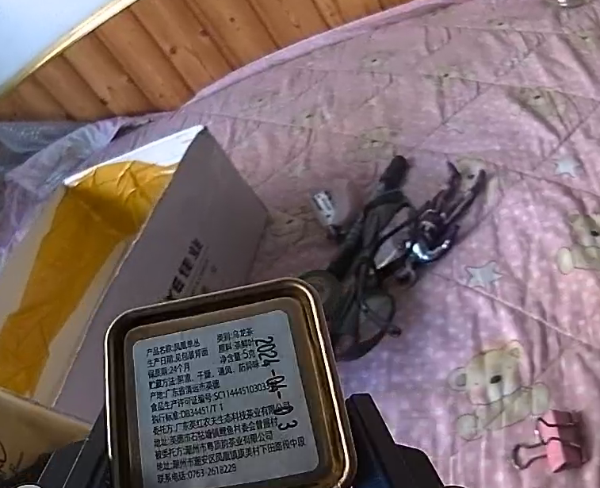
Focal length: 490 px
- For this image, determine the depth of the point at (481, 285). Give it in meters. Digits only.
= 0.325
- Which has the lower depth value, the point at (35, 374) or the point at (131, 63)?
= point at (35, 374)
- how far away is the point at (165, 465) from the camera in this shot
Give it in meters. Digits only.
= 0.083
